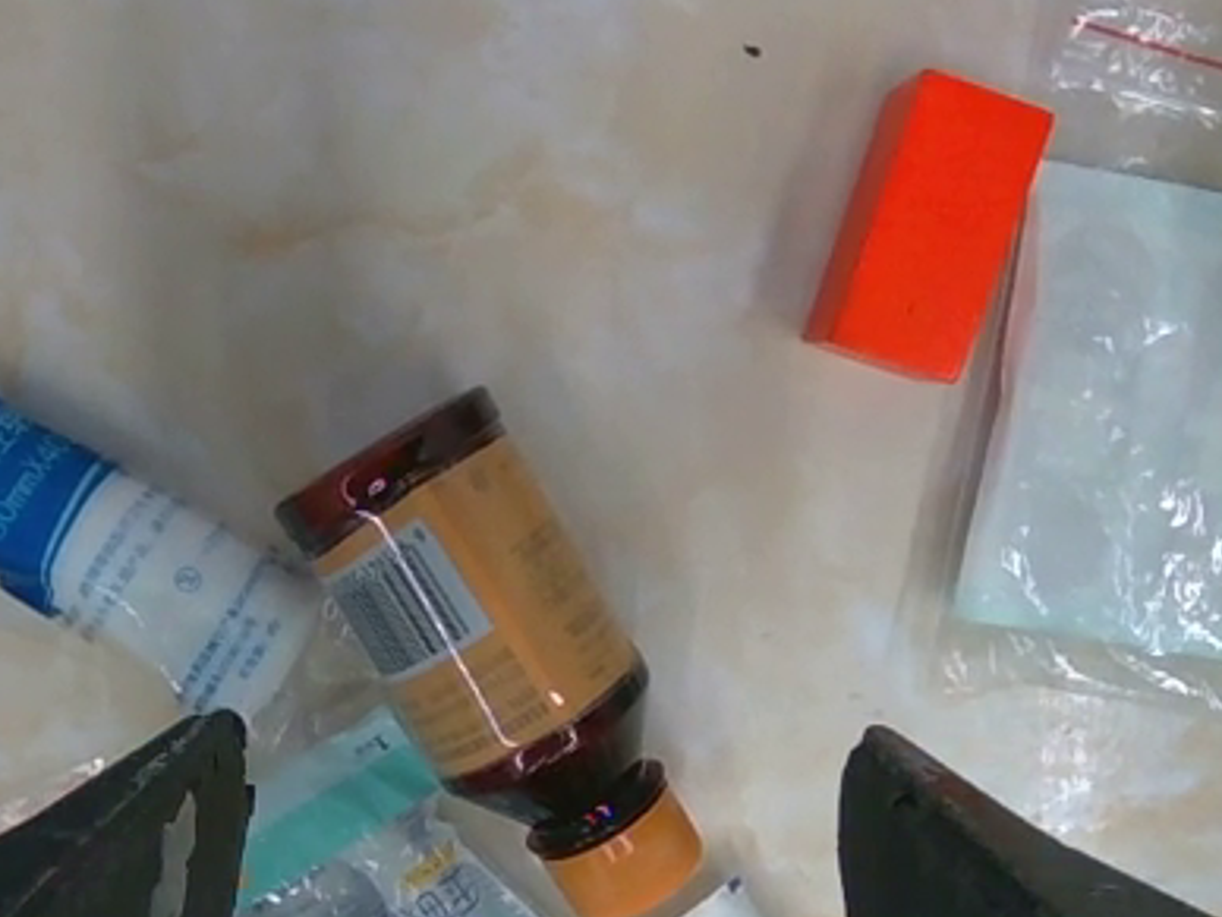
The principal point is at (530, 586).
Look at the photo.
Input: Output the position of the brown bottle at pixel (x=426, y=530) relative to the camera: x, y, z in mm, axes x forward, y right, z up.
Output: (231, -17, 9)
